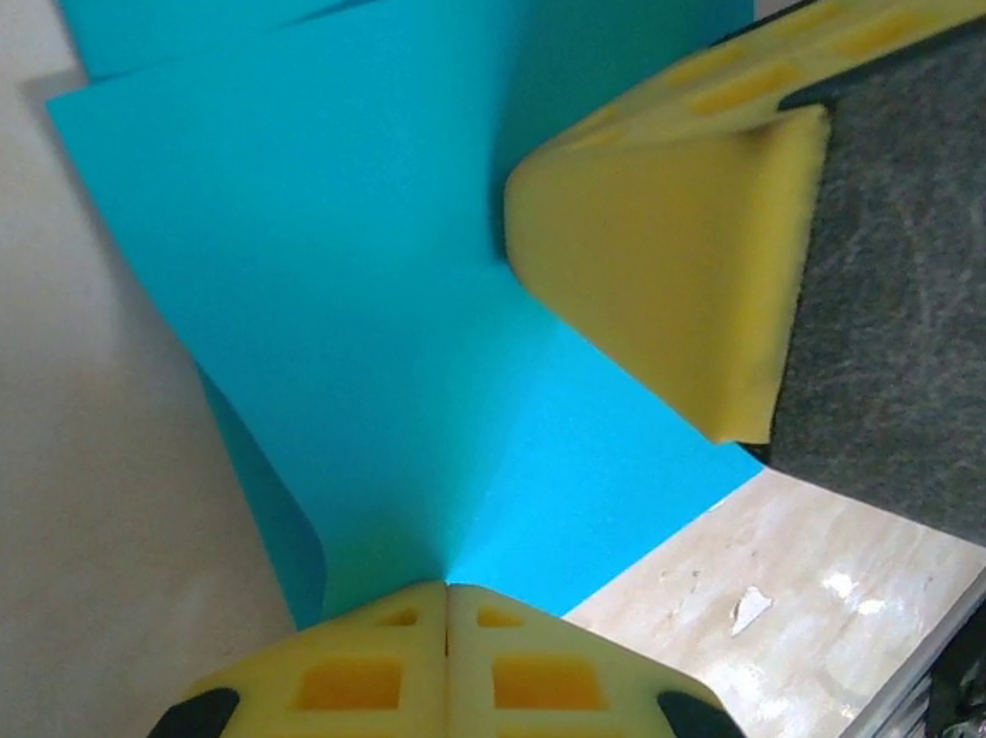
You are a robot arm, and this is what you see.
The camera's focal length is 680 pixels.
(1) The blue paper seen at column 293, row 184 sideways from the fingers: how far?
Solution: Left 0.7 in.
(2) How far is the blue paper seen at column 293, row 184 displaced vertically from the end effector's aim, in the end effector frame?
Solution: Up 2.3 in.
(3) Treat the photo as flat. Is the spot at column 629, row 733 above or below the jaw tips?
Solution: Below.
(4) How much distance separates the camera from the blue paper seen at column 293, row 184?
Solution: 2.9 in.
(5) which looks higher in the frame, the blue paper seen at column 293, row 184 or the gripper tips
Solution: The blue paper seen at column 293, row 184.
